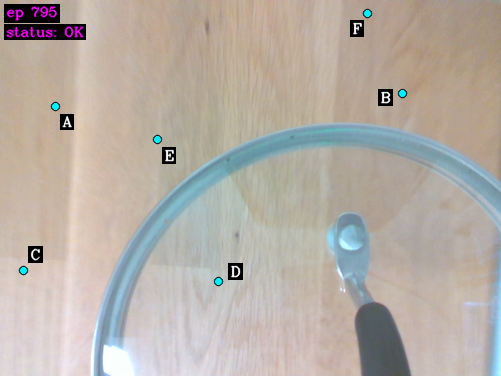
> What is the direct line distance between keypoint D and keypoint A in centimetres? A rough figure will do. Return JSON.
{"result_cm": 13}
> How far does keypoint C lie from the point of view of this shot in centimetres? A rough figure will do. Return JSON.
{"result_cm": 26}
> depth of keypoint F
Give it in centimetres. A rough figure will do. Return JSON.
{"result_cm": 27}
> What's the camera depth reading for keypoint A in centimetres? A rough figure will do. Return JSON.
{"result_cm": 26}
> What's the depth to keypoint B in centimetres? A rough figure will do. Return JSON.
{"result_cm": 27}
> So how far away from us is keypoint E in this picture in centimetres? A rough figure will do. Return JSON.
{"result_cm": 27}
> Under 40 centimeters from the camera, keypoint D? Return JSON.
{"result": true}
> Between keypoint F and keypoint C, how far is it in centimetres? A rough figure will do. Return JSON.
{"result_cm": 24}
